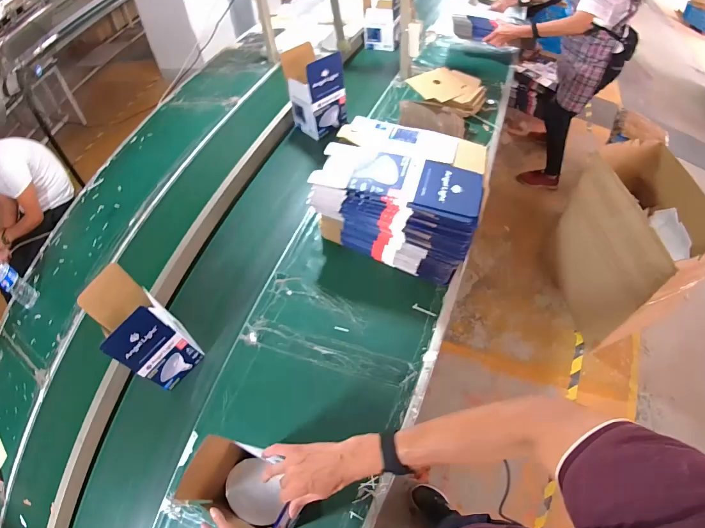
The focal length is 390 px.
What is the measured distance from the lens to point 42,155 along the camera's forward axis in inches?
46.03

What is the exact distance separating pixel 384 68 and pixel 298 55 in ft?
1.892

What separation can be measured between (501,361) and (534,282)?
453 mm

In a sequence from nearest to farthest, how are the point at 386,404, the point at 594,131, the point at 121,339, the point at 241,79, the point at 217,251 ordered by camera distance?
the point at 121,339 < the point at 386,404 < the point at 217,251 < the point at 241,79 < the point at 594,131

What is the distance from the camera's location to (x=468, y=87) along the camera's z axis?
45.77 inches

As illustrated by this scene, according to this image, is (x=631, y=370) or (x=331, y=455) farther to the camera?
(x=631, y=370)

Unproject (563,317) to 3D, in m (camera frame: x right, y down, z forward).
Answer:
(0.930, 0.240, 1.553)

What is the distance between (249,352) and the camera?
82.3cm

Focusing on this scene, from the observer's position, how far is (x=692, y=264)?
92.2cm

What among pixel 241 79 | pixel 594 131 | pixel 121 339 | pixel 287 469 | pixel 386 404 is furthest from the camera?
pixel 594 131

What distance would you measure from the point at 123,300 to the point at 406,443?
22.12 inches

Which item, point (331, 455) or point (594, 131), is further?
point (594, 131)

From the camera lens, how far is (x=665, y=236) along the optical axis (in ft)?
4.163

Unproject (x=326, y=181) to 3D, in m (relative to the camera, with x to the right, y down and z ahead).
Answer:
(-0.056, -0.175, 0.819)

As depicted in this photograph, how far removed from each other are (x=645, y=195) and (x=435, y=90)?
1.095 meters

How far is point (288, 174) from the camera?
1.130 meters

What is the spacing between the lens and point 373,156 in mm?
833

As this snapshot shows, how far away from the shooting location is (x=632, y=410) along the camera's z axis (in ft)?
4.452

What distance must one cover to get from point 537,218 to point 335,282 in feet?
4.533

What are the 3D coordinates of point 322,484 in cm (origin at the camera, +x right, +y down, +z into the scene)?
(-4.5, 29.5, 46.7)

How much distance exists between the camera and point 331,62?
3.306 ft

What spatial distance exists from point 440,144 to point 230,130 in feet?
2.620
